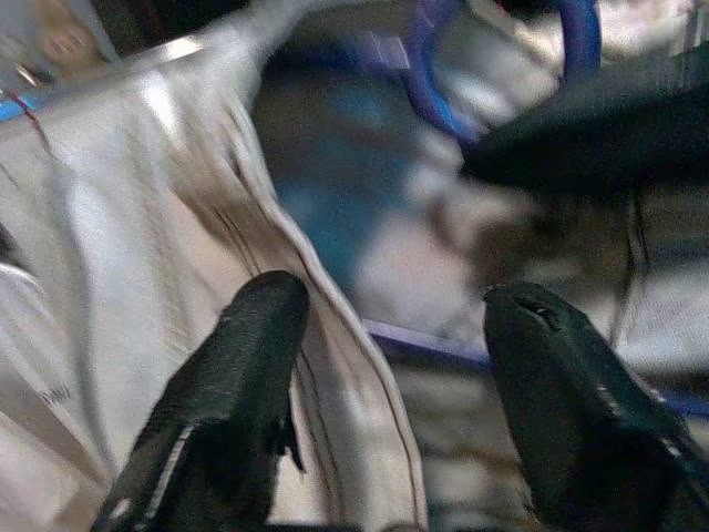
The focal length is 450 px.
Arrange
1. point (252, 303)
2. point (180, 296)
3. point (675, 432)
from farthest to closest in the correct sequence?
point (180, 296) → point (252, 303) → point (675, 432)

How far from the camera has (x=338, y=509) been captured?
0.11 metres

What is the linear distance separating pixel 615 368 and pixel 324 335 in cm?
6.4

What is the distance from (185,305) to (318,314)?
0.04 metres

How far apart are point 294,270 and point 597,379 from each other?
65mm

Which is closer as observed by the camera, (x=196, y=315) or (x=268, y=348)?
(x=268, y=348)

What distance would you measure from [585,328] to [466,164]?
0.170 feet

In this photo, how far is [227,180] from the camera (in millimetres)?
106

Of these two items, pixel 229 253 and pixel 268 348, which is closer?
pixel 268 348

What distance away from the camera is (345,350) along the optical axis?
0.11 metres

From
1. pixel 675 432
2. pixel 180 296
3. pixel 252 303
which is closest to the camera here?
pixel 675 432

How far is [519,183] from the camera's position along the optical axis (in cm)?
10.6

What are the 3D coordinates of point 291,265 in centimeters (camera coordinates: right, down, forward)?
(-1.5, 0.0, 10.4)

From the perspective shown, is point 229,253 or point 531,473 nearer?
point 531,473

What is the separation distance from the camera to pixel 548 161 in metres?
0.10

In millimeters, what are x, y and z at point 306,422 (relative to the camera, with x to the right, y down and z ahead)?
(-13, 40, 114)

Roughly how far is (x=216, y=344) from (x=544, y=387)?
5.3 centimetres

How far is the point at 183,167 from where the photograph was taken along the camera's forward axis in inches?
4.42

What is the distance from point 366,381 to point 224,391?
0.05 m

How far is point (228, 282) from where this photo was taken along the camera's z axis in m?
0.12

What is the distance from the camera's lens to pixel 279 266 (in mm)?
108

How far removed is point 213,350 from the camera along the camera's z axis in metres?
0.07

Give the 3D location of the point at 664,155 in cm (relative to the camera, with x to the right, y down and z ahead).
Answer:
(6.5, -2.3, 9.4)
